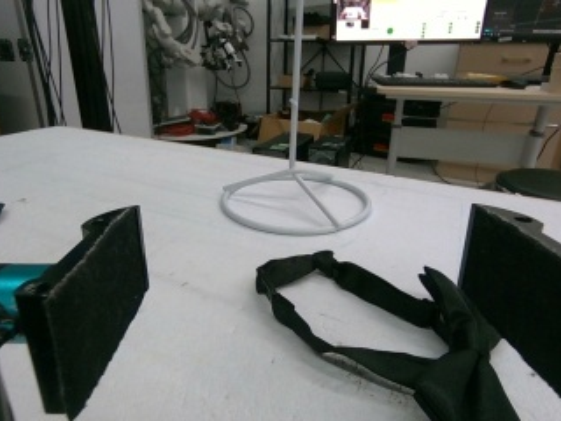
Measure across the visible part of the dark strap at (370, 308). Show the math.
Physical size ≈ 12.5 cm
Edges: (285, 258), (498, 383)
Size in pixels = √((498 - 285)² + (383 - 258)²) = 247 px
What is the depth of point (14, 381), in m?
0.17
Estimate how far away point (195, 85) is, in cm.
310.8
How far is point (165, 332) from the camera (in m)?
0.20
